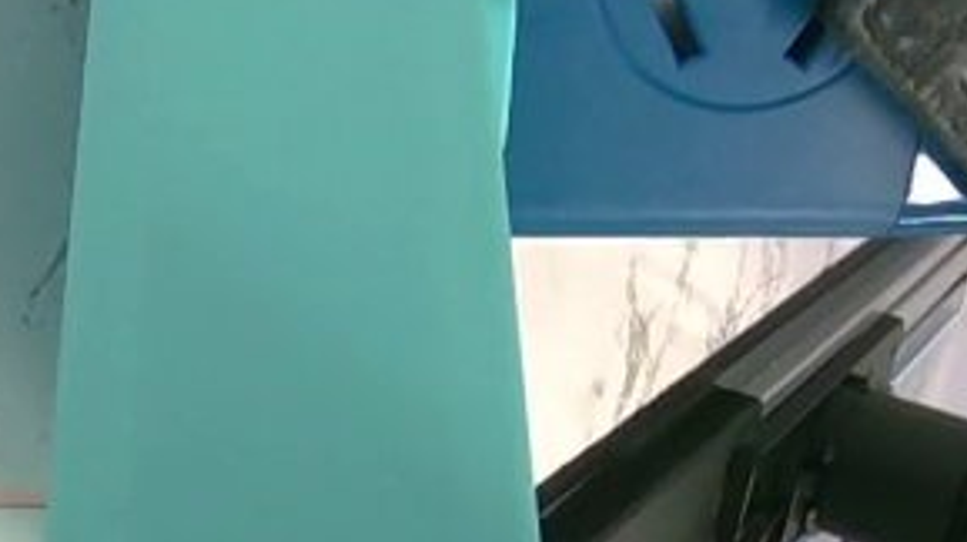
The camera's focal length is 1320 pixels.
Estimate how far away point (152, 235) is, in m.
0.084
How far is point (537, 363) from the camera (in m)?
0.300
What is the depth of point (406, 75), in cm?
9.2
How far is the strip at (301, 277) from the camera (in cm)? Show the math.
Actual span ≈ 2.8 cm
Edge pixels: (68, 277), (510, 277)
Span in the image = 510 − 68 = 442 px
Depth = focal length × actual span / span in the image = 1320 × 2.8 / 442 = 8.4 cm
